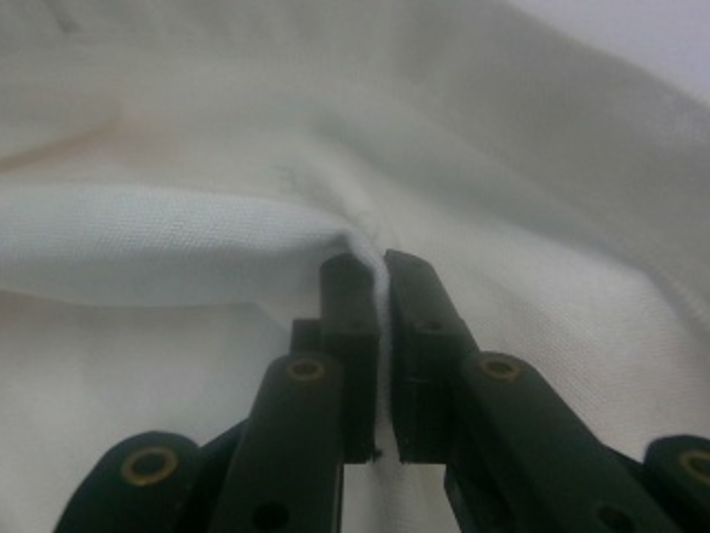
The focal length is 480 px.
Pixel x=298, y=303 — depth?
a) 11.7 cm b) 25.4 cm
a
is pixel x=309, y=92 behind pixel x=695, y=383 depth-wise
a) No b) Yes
b
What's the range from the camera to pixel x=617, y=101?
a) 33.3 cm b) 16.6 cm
b
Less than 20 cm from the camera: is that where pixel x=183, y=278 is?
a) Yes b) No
a
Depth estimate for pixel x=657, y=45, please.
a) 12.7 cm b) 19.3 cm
b
